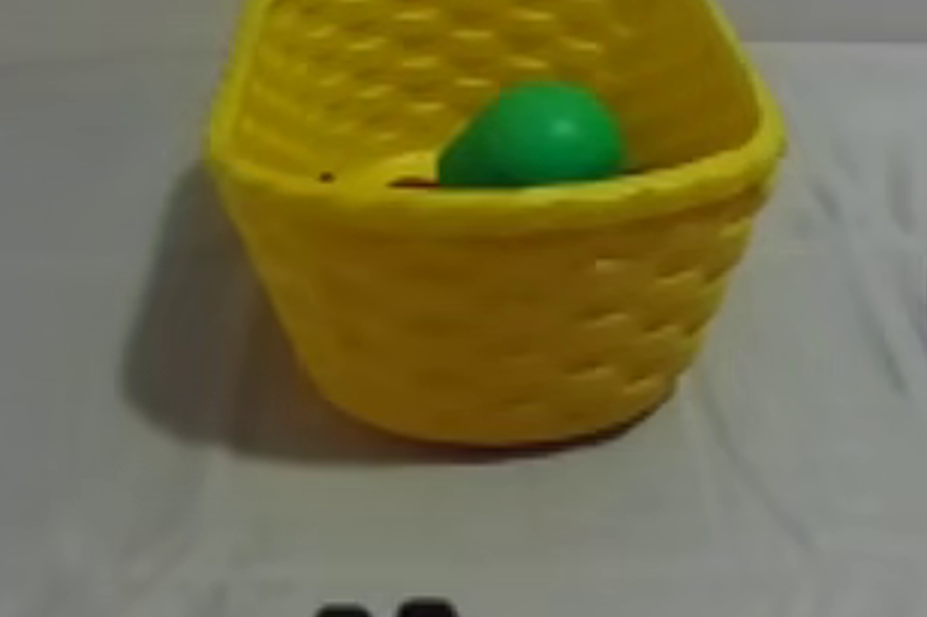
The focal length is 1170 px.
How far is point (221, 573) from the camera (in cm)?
36.5
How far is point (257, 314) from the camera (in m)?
0.47
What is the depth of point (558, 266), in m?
0.34
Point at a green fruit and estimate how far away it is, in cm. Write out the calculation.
Pixel: (534, 139)
Edge pixels: (455, 135), (624, 135)
Apparent span = 624 - 455 = 169 px
Real span: about 6.9 cm
Depth = focal length * real span / apparent span = 1170 * 6.9 / 169 = 47.8 cm
